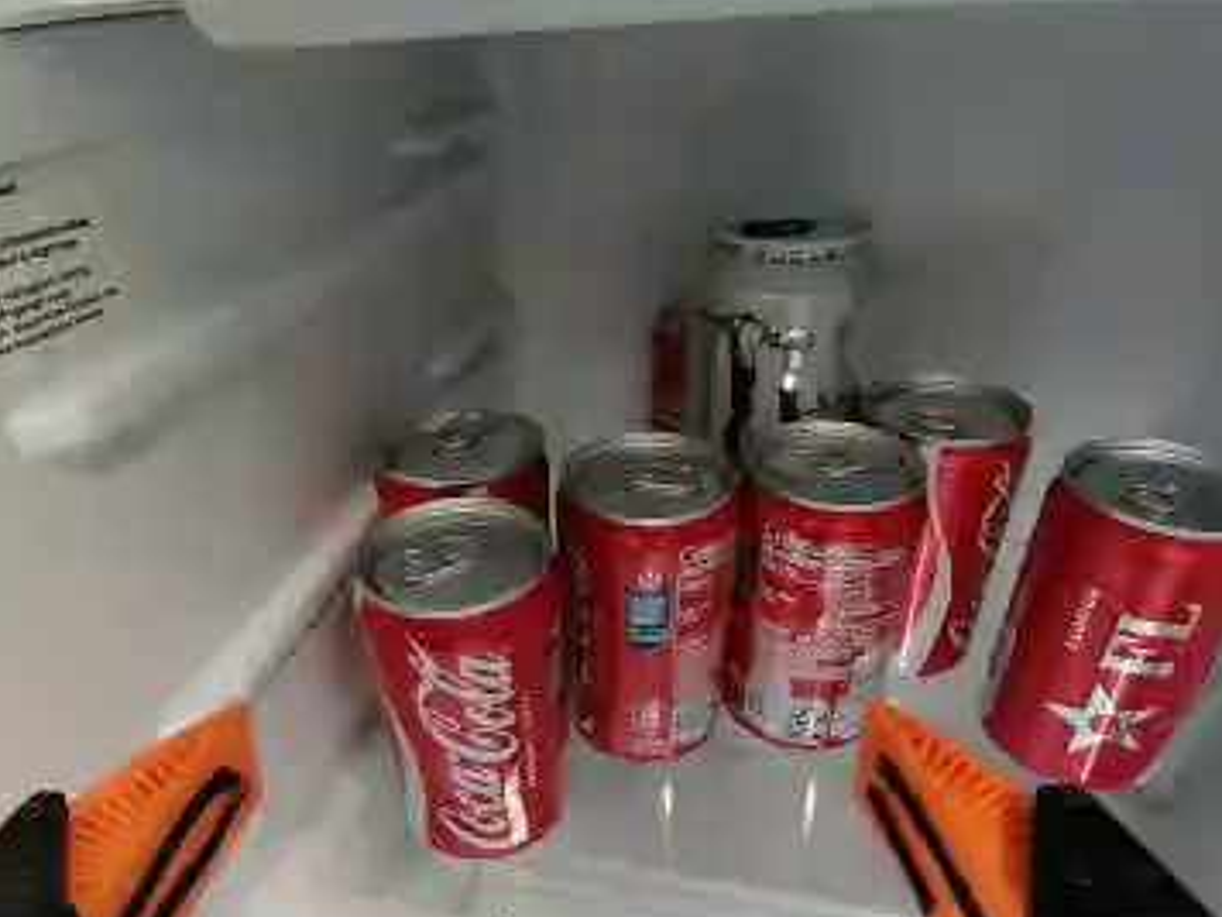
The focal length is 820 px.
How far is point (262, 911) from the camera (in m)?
0.25
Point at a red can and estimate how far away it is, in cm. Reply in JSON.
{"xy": [1151, 544], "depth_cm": 22.0}
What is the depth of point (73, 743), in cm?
17.5
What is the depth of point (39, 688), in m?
0.17
